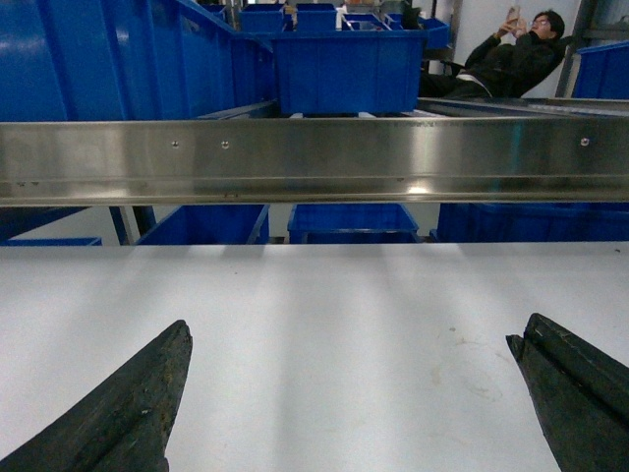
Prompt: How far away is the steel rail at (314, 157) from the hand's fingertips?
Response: Around 381 mm.

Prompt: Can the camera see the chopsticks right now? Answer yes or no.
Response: No.

